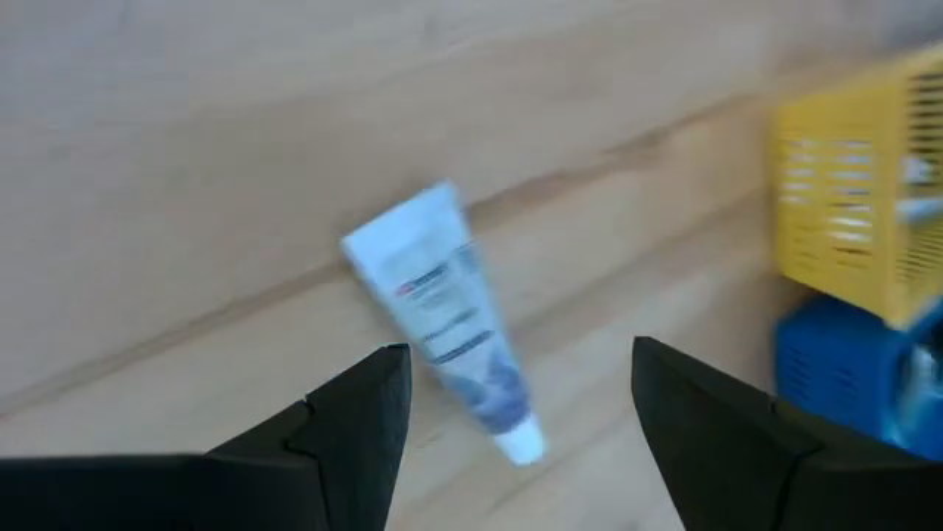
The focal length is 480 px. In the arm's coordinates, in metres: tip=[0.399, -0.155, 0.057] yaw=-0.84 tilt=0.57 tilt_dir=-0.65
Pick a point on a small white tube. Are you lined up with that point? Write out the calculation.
Small white tube: at (439, 313)
Where the gripper would land: (430, 303)
Error right in the picture ~ 0.002 m
Error up in the picture ~ -0.003 m
Picture right, in the arm's axes = (cos(yaw), sin(yaw)) = (cos(-0.84), sin(-0.84)) = (0.667, -0.745)
Picture up, in the arm's axes = (-sin(yaw), cos(yaw)) = (0.745, 0.667)
Move = error right * picture right + error up * picture up = 0.002 * (0.667, -0.745) + (-0.003) * (0.745, 0.667) = (-0.001, -0.003) m
Goal = tip + move = (0.399, -0.155) + (-0.001, -0.003) = (0.398, -0.158) m
Length of the move = sqrt((-0.001)**2 + (-0.003)**2) = 0.003 m
Lined up (within 0.02 m)? 0.003 < 0.02, so yes
